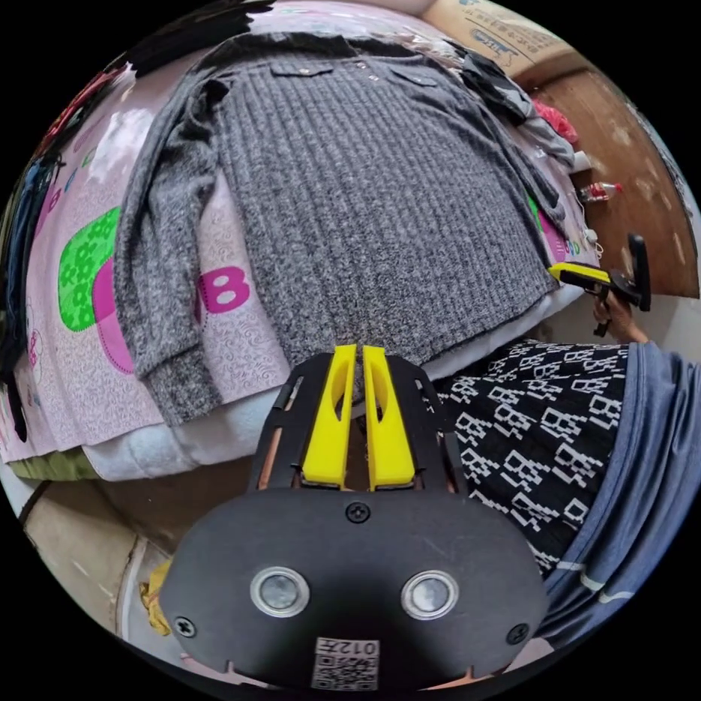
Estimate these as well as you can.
nearer the camera? the spot at (191, 272) or the spot at (312, 504) -> The spot at (312, 504)
Based on this photo, what's the distance between the spot at (253, 504) and the spot at (312, 504), in centimeters? -> Approximately 1.7 cm
Give me the range from the camera to the spot at (529, 250). Answer in centimeters. -> Approximately 26.6 cm
Depth comparison between the spot at (200, 241) and the spot at (395, 462): which is farther? -> The spot at (200, 241)
